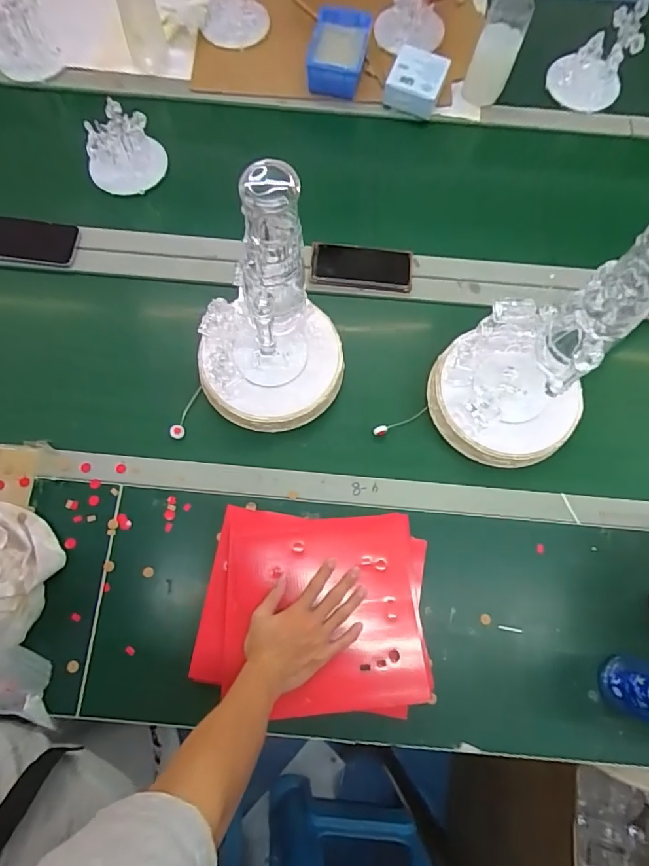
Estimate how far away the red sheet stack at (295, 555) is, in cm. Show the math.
Opposite edges: (188, 672), (432, 672)
Real span across the view ~ 31.2 cm
Span in the image = 432 - 188 = 244 px
Focal length ~ 470 px
Depth = focal length * real span / span in the image = 470 * 31.2 / 244 = 60.1 cm
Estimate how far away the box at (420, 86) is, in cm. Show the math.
Opposite edges: (425, 50), (403, 113)
Real span across the view ~ 11.7 cm
Span in the image = sqrt((425 - 403)**2 + (113 - 50)**2) = 67 px
Depth = focal length * real span / span in the image = 470 * 11.7 / 67 = 82.1 cm
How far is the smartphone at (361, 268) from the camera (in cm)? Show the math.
Opposite edges: (310, 262), (411, 273)
Real span across the view ~ 16.2 cm
Span in the image = sqrt((411 - 310)**2 + (273 - 262)**2) = 102 px
Depth = focal length * real span / span in the image = 470 * 16.2 / 102 = 74.6 cm
